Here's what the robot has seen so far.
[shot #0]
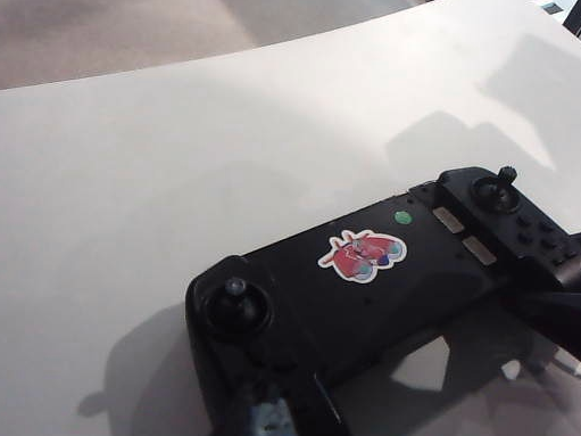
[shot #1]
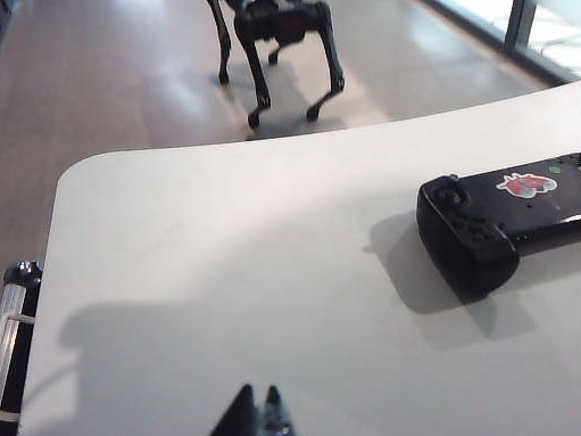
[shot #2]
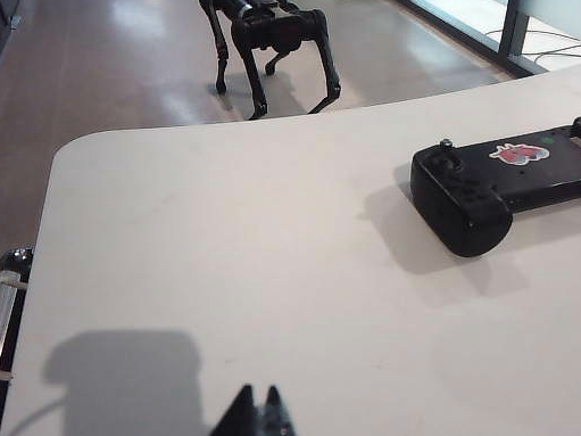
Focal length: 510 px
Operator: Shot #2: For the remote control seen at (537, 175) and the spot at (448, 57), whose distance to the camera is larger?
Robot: spot at (448, 57)
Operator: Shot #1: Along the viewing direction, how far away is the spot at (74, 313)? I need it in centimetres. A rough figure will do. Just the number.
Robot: 39
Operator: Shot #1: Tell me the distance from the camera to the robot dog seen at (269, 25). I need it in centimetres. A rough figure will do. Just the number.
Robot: 161
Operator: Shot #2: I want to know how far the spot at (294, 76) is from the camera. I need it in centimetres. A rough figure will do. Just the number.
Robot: 233
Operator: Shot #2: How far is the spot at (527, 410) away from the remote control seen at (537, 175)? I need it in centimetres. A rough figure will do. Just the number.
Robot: 20
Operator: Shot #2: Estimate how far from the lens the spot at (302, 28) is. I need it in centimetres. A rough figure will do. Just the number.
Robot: 165
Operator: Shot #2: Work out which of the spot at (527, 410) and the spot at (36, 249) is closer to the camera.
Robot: spot at (527, 410)
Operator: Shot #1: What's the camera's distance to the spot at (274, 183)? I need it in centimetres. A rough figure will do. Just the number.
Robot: 51
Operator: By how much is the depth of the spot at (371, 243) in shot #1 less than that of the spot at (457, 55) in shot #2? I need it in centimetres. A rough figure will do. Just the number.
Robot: 201
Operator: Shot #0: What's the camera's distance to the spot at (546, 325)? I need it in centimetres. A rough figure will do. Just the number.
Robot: 27
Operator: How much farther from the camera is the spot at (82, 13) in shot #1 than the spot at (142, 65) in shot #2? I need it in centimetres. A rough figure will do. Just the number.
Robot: 42
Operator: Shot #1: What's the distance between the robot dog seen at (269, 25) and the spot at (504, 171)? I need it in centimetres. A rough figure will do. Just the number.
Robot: 131
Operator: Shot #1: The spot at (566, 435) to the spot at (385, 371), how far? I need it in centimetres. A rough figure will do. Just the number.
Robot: 11
